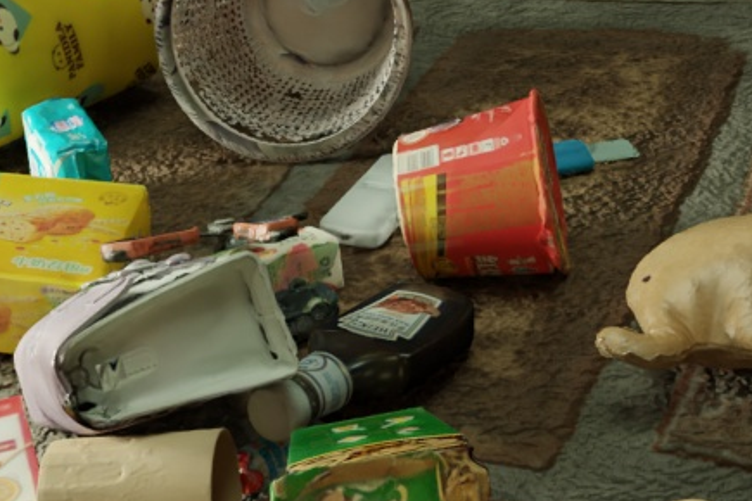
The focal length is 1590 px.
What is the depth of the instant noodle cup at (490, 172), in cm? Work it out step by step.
Endpoints: (532, 89), (531, 275)
Actual size ~ 13.7 cm
Size in pixels = sqrt((532 - 531)**2 + (275 - 89)**2) = 186 px
Depth = focal length * actual size / size in pixels = 1590 * 13.7 / 186 = 117.1 cm
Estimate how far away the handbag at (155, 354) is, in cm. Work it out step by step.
Endpoints: (18, 383), (280, 307)
Actual size ~ 17.2 cm
Size in pixels = sqrt((280 - 18)**2 + (383 - 307)**2) = 273 px
Depth = focal length * actual size / size in pixels = 1590 * 17.2 / 273 = 100.2 cm
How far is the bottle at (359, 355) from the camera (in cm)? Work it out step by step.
Endpoints: (249, 426), (471, 302)
Actual size ~ 16.6 cm
Size in pixels = sqrt((471 - 249)**2 + (426 - 302)**2) = 254 px
Depth = focal length * actual size / size in pixels = 1590 * 16.6 / 254 = 103.9 cm
